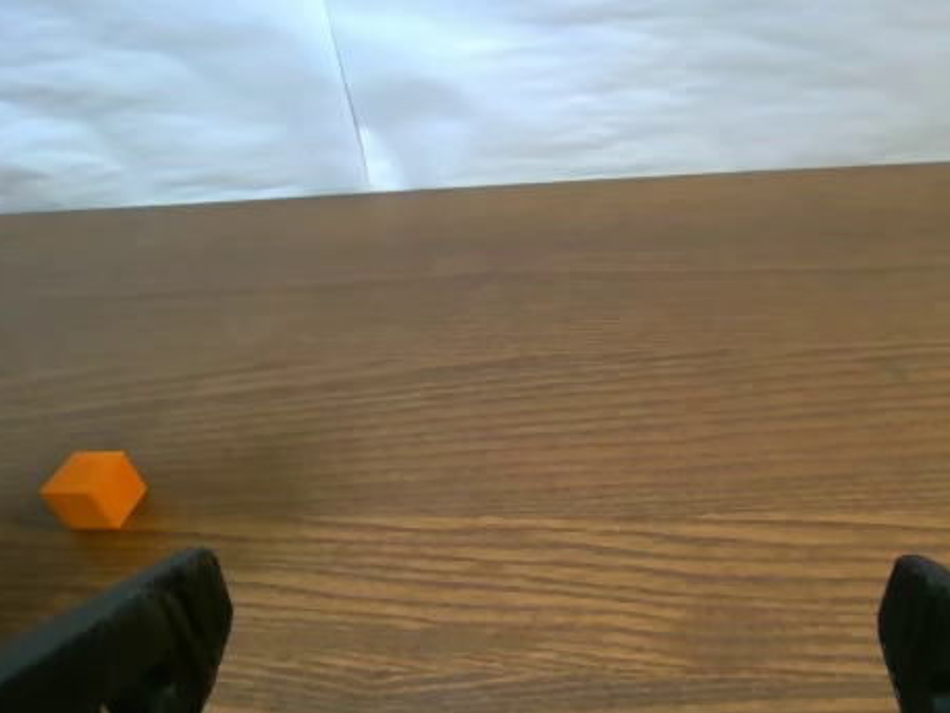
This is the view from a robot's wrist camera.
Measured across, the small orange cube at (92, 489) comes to 4.1 centimetres.
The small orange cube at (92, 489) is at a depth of 30.8 centimetres.
